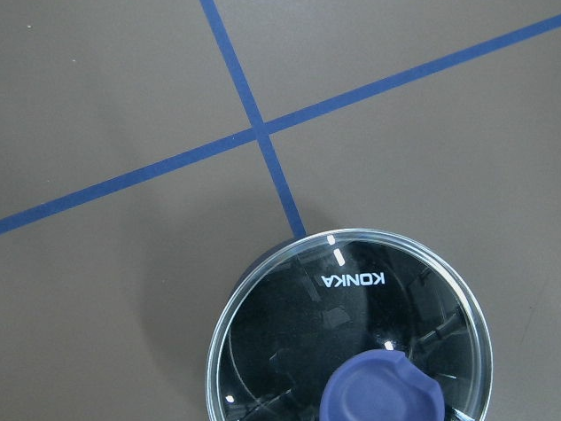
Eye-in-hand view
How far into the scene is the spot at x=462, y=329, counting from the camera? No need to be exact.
It's 26 cm away.
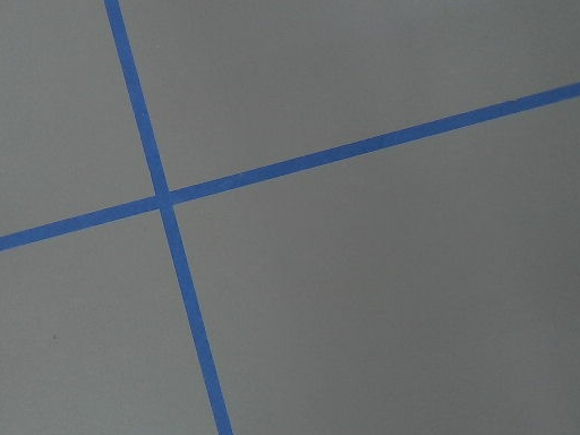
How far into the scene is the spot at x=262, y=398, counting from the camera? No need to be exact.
It's 39 cm away.
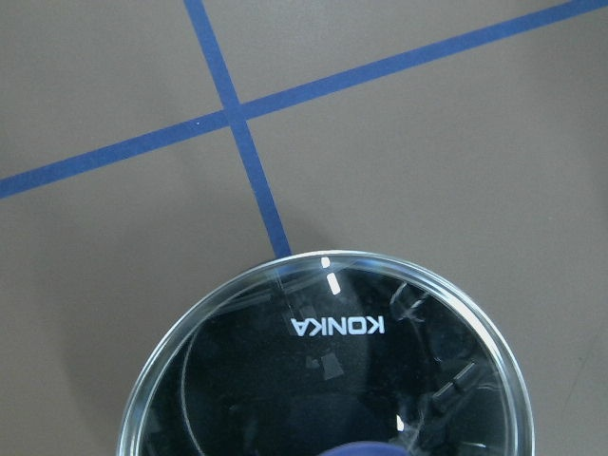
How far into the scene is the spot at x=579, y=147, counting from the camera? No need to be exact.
It's 29 cm away.
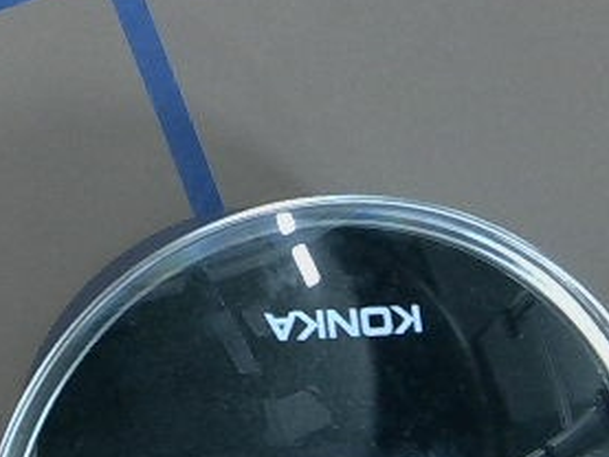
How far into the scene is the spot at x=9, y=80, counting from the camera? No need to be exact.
It's 31 cm away.
